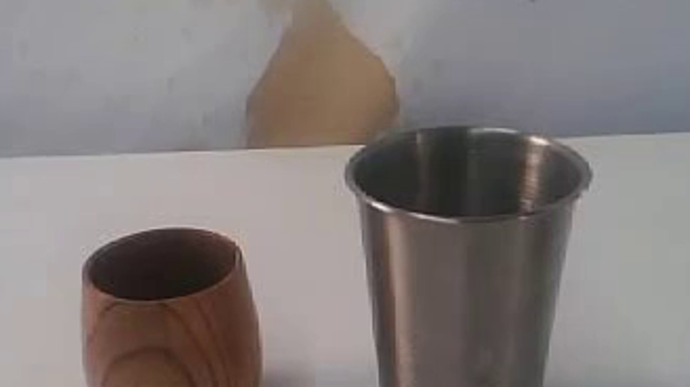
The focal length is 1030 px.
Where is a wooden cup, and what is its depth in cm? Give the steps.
Pixel: (167, 301)
Edges: (86, 343), (258, 334)
Apparent size = √((258 − 86)² + (343 − 334)²) = 172 px
True size ≈ 6.9 cm
Distance from the camera = focal length × true size / apparent size = 1030 × 6.9 / 172 = 41.3 cm
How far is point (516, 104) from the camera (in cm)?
72.5
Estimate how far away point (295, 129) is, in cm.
73.2
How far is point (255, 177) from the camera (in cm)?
69.2
